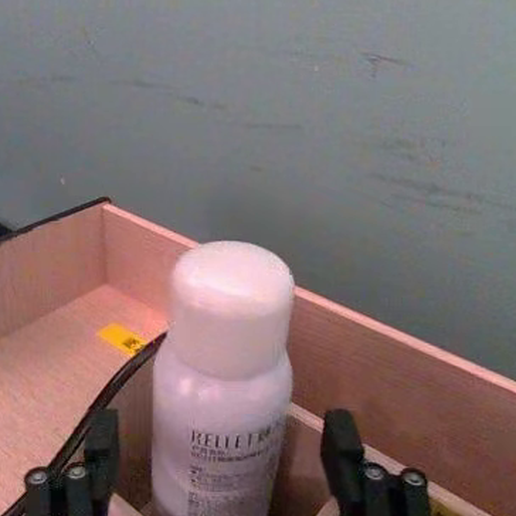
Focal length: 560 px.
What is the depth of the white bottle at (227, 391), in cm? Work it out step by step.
True size ≈ 4.2 cm
Opposite edges: (153, 390), (289, 393)
Size in the image = √((289 - 153)² + (393 - 390)²) = 136 px
Depth = focal length · true size / size in the image = 560 · 4.2 / 136 = 17.3 cm
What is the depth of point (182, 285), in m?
0.153
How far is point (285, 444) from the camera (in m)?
0.206
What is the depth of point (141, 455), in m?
0.233
